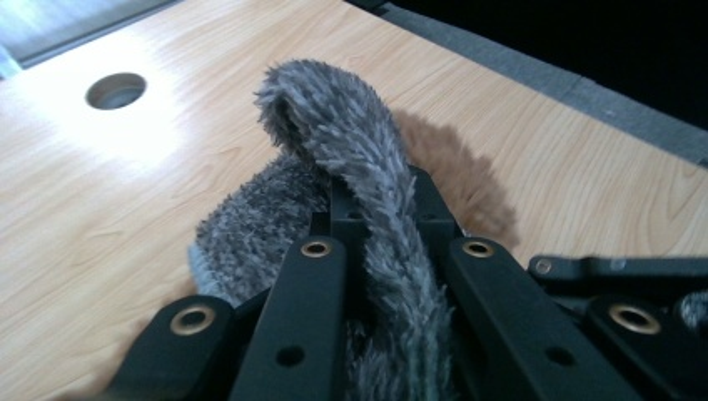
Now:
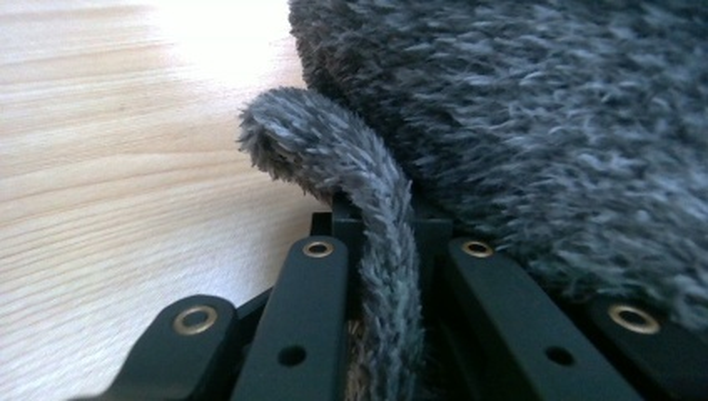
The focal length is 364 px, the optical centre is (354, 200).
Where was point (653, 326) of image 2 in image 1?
on the gripper
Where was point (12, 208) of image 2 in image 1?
out of view
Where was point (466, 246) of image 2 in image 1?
on the gripper
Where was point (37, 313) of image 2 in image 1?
out of view
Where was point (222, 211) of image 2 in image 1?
out of view
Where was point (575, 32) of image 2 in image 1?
out of view
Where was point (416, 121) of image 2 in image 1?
moved
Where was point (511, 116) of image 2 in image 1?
out of view
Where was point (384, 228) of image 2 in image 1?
moved
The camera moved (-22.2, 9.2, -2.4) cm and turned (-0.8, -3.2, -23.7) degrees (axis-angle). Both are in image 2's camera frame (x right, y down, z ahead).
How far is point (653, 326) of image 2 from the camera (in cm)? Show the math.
In image 1: it moves with the camera, so can't triangulate
Depth by eye ≈ 5.8 cm
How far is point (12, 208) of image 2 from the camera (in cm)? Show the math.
In image 1: out of view, so can't triangulate
Depth by eye ≈ 13.3 cm
